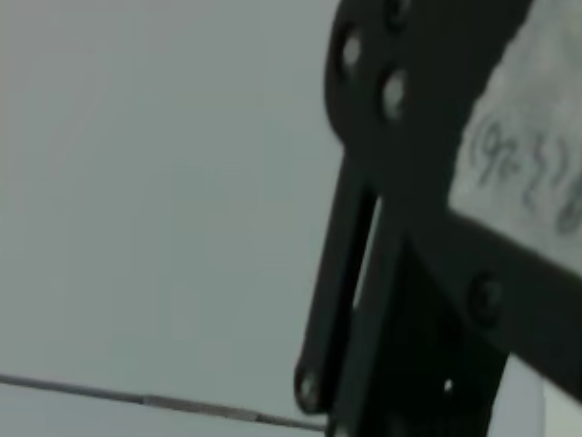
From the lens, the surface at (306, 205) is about 46 centimeters away.
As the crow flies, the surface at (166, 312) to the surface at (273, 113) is 9 centimeters.
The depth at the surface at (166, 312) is 44 centimeters.
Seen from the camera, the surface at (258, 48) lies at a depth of 47 centimeters.
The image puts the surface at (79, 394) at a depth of 43 centimeters.
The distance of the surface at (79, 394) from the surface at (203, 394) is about 5 centimeters.
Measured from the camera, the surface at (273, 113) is 47 centimeters away.
